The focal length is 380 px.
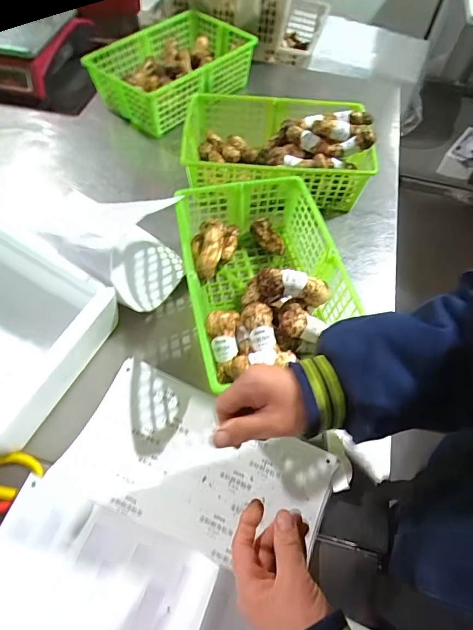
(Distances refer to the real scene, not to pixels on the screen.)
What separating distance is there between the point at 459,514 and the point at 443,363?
0.140m

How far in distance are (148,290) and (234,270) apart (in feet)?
0.472

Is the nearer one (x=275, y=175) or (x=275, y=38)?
(x=275, y=175)

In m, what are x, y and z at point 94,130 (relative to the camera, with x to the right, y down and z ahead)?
(-0.301, -0.393, 0.808)

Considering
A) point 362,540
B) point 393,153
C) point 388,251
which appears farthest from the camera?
point 393,153

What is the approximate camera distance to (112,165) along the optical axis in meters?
0.759

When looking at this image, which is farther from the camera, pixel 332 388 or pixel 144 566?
pixel 144 566

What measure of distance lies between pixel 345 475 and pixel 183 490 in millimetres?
202

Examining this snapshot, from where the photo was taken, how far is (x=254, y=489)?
0.473 meters

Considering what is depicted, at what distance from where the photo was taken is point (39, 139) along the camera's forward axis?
0.794 metres

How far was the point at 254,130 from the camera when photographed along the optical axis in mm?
720

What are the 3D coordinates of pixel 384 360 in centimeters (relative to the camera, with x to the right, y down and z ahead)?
(11.8, 3.7, 30.0)

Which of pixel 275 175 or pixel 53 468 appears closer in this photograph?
pixel 53 468

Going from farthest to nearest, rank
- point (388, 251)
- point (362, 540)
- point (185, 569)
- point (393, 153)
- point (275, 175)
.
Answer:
point (393, 153)
point (388, 251)
point (275, 175)
point (362, 540)
point (185, 569)

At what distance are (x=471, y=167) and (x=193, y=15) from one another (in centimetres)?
131.8

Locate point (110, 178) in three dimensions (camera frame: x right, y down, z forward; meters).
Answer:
(-0.247, -0.270, 0.746)

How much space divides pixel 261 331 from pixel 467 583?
30.8 centimetres

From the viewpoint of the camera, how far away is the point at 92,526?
429 mm

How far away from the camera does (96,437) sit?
49.3cm

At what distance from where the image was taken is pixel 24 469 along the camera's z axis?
0.473 metres

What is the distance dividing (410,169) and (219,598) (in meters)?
1.819

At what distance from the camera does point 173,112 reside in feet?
2.554

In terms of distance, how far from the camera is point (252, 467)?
48.6 centimetres
